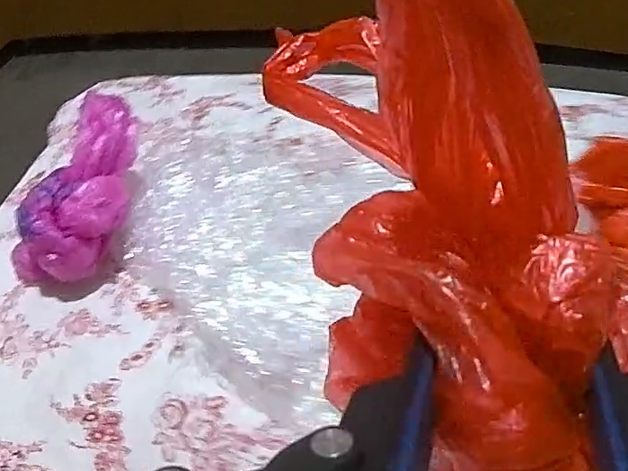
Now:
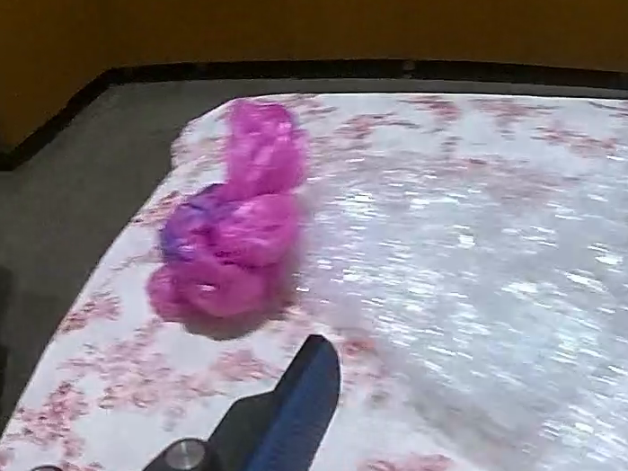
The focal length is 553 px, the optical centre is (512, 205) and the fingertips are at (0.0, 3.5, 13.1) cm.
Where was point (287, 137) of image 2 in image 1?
[121, 124]
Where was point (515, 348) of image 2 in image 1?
[278, 306]
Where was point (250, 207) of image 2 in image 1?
[86, 187]
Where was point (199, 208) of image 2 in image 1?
[47, 189]
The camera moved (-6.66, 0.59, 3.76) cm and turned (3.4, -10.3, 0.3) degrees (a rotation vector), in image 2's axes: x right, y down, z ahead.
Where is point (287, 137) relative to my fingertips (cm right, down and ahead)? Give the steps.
Same point in image 1: (121, 124)
Lens distortion: too large to triangulate
Depth by eye ≈ 27.5 cm
Right of the camera ≈ -11.9 cm
Down from the camera ≈ -3.6 cm
From the fingertips = (right, down, depth) - fingertips = (-11.9, -3.6, 27.5) - (0.0, 3.5, 13.1) = (-11.9, -7.1, 14.4) cm
If I closed now, would that point be between the fingertips? no
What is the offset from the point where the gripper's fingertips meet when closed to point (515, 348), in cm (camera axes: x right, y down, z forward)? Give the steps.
Same point in image 1: (278, 306)
Lens distortion: too large to triangulate
Depth by eye ≈ 24.4 cm
Right of the camera ≈ 0.1 cm
Down from the camera ≈ 6.5 cm
From the fingertips = (right, down, depth) - fingertips = (0.1, 6.5, 24.4) - (0.0, 3.5, 13.1) = (0.1, 3.0, 11.3) cm
If I closed now, would that point be between the fingertips? no
